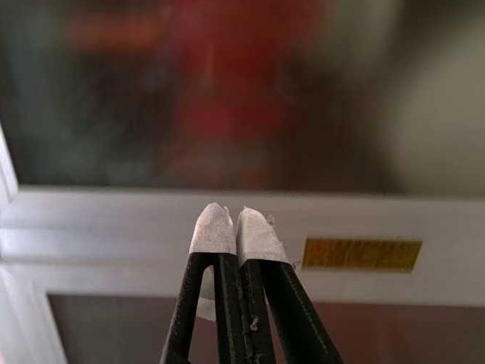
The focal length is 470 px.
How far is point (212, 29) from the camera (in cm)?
29.2
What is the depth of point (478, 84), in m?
0.30
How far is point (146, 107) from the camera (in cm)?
32.9
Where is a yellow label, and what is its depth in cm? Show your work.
Position in the image: (344, 253)
Opposite edges: (304, 251), (417, 256)
Size in the image = √((417 - 304)² + (256 - 251)²) = 113 px
Actual size ≈ 9.0 cm
Distance = focal length · actual size / size in the image = 470 · 9.0 / 113 = 37.4 cm
